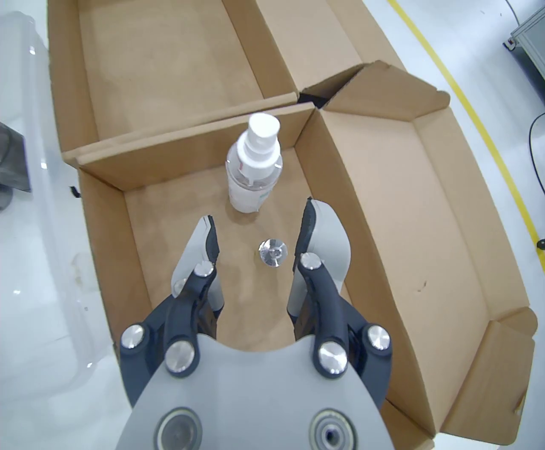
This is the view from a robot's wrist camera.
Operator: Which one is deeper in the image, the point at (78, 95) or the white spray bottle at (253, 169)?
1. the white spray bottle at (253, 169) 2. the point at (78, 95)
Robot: 2
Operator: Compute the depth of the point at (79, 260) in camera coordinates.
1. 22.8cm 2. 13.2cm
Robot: 2
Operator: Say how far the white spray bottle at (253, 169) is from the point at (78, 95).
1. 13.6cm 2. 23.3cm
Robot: 2
